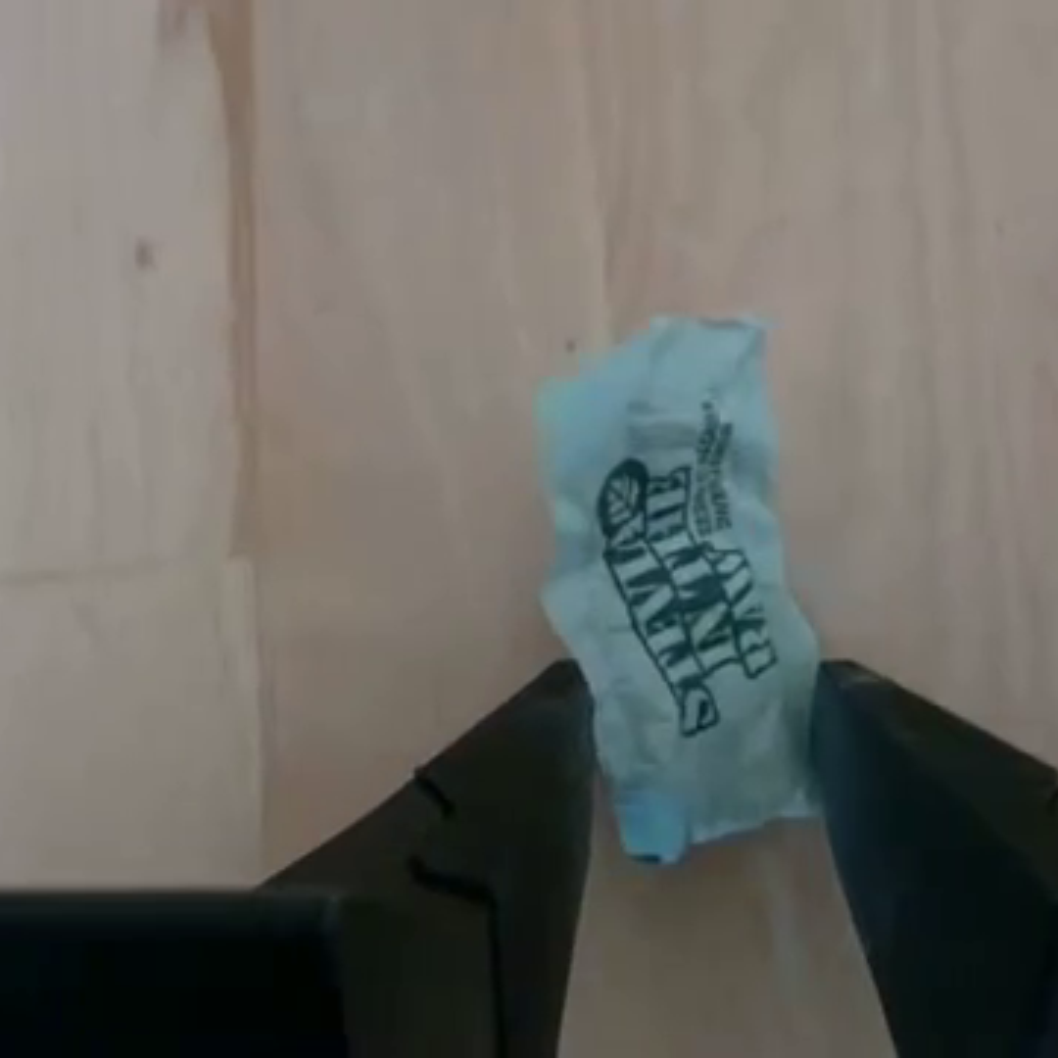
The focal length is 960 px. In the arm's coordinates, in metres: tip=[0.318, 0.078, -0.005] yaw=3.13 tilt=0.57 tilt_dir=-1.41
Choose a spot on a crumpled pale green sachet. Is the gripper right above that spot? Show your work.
Crumpled pale green sachet: at (674, 601)
Going straight down, the gripper lands at: (700, 695)
Error right in the picture ≈ -0.002 m
Error up in the picture ≈ 0.010 m
Picture right, in the arm's axes = (cos(yaw), sin(yaw)) = (cos(3.13), sin(3.13)) = (-1.000, 0.012)
Picture up, in the arm's axes = (-sin(yaw), cos(yaw)) = (-0.012, -1.000)
Move = error right · picture right + error up · picture up = -0.002 · (-1.000, 0.012) + 0.010 · (-0.012, -1.000) = (0.002, -0.010) m
Goal = tip + move = (0.318, 0.078) + (0.002, -0.010) = (0.320, 0.068) m
Distance to move = √(0.002² + (-0.010)²) = 0.010 m
Lined up (within 0.02 m)? 0.010 < 0.02, so yes
